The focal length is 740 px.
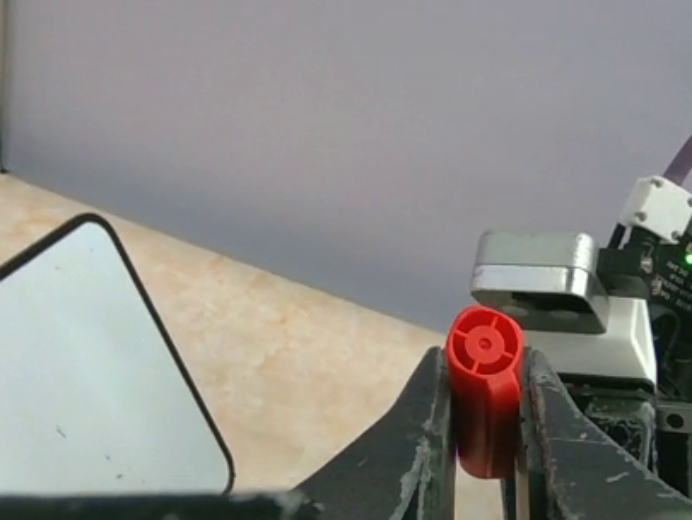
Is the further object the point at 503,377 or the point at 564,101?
the point at 564,101

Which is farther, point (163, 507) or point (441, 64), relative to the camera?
point (441, 64)

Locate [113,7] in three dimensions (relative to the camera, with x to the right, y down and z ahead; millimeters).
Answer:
(-244, -271, 857)

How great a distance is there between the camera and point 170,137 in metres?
0.899

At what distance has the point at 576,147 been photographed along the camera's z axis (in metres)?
0.751

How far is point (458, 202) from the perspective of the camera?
2.681 ft

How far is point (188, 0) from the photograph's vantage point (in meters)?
0.827

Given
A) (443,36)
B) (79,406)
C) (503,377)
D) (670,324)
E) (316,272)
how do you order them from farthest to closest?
1. (316,272)
2. (443,36)
3. (79,406)
4. (670,324)
5. (503,377)

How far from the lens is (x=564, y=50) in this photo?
71.7cm

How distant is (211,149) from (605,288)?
70.1 centimetres

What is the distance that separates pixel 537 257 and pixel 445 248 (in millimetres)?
608

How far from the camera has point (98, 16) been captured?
2.847ft

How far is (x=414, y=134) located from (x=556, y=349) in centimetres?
56.7

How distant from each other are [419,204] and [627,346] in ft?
1.947

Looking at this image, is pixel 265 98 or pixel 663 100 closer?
pixel 663 100

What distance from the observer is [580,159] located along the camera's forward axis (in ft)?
2.474

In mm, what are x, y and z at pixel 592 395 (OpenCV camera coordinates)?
(86, 47, 246)

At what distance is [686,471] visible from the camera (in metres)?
0.250

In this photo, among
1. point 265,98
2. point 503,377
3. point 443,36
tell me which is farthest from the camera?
point 265,98

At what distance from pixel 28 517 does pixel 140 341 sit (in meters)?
0.451

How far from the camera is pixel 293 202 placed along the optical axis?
88.1cm

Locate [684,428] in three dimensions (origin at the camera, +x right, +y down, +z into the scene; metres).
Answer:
(0.116, 0.058, 0.238)

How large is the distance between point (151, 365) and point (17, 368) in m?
0.101
